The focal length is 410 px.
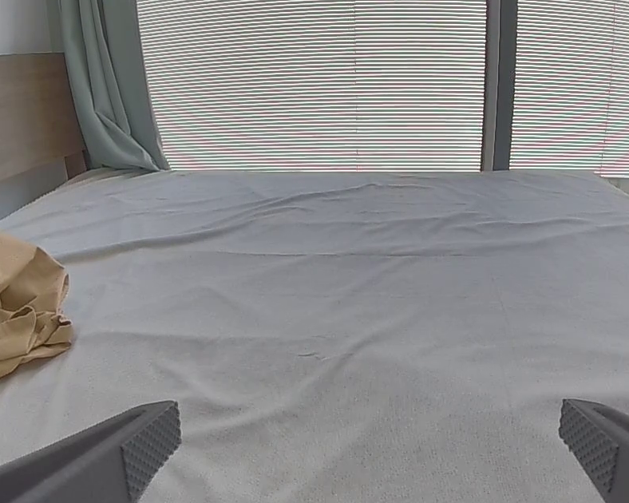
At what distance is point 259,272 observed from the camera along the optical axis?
772mm

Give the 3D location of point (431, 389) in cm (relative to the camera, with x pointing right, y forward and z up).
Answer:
(13.4, 46.7, -16.4)

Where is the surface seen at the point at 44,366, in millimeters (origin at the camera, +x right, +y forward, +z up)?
(-391, 547, -171)

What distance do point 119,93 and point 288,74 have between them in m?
0.634

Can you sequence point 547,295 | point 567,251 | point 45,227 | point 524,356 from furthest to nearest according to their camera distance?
point 45,227, point 567,251, point 547,295, point 524,356

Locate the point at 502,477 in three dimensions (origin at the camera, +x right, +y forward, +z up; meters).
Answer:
(0.171, 0.347, -0.219)

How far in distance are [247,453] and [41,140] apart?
55.68 inches

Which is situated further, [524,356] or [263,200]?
[263,200]

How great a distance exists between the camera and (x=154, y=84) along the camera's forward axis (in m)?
1.472

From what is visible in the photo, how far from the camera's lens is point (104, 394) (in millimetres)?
500

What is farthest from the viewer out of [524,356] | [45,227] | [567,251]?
[45,227]

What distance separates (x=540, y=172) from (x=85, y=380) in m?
1.446

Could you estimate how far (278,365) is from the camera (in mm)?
536

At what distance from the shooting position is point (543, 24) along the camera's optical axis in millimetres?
1155

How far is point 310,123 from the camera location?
1.495 metres

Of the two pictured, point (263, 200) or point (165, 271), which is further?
point (263, 200)

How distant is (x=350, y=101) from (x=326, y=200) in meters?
0.527

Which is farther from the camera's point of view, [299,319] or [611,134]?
[611,134]

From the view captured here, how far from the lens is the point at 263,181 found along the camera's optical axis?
4.393 ft

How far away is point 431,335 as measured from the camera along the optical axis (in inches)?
22.26

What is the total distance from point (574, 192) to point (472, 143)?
48.4 cm

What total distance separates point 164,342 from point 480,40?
1.417 metres

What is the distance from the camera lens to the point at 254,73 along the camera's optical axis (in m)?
1.435
